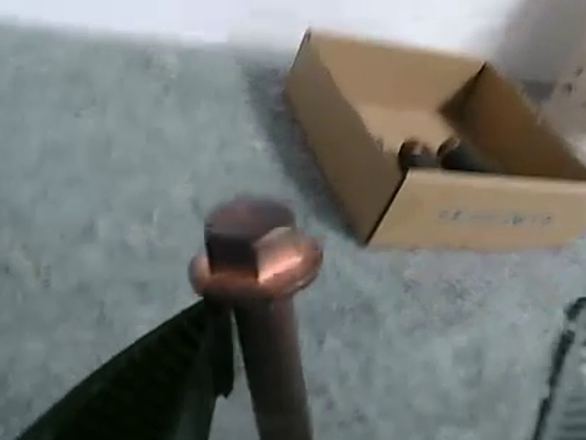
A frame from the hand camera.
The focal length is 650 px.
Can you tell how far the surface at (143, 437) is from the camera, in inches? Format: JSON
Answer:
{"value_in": 3.6}
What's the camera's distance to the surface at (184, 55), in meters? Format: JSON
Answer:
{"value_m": 0.443}
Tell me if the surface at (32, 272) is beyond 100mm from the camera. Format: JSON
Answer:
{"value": true}
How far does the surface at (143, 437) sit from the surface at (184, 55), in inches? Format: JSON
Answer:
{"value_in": 15.0}
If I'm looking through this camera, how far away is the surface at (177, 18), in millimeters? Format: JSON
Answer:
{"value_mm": 448}
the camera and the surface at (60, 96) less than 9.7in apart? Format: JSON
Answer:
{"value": false}
